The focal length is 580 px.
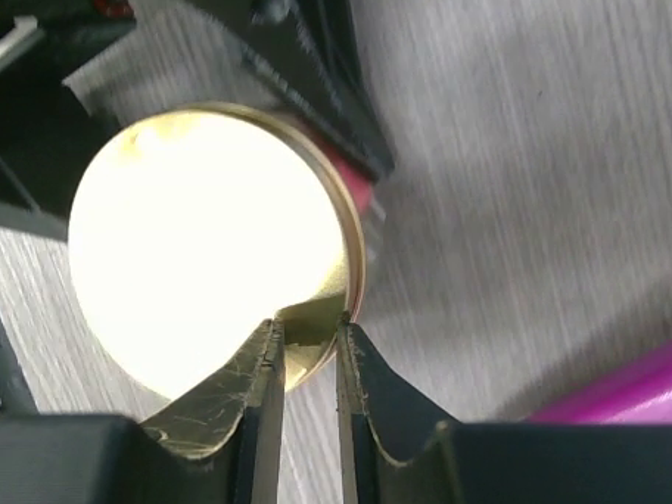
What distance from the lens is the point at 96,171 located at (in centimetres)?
15.2

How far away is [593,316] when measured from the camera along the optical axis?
0.654 ft

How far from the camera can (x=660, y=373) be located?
0.556 ft

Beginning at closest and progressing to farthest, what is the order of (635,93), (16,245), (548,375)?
1. (635,93)
2. (548,375)
3. (16,245)

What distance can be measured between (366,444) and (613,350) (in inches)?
6.11

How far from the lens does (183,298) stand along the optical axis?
154 millimetres

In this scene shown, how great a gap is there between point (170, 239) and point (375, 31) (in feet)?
0.32

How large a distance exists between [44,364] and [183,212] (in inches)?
5.96

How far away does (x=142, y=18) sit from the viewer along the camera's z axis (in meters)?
0.21

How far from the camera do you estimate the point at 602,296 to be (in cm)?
19.7

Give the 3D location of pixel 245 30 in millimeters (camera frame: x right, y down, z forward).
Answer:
(-20, -49, 127)

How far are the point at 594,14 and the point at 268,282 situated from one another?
0.423ft

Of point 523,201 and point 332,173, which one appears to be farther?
point 523,201

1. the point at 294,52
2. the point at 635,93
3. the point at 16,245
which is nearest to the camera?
the point at 294,52

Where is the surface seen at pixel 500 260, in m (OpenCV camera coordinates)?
(0.057, 0.003, 0.201)

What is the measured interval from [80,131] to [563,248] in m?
0.17

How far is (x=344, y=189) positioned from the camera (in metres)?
0.14

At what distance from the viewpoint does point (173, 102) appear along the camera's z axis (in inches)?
8.35

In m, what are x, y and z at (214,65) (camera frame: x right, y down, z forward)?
(-0.043, -0.066, 0.205)

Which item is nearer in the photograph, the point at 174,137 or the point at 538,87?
the point at 174,137

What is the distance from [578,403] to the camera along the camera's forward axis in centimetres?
18.8

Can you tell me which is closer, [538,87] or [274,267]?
[274,267]
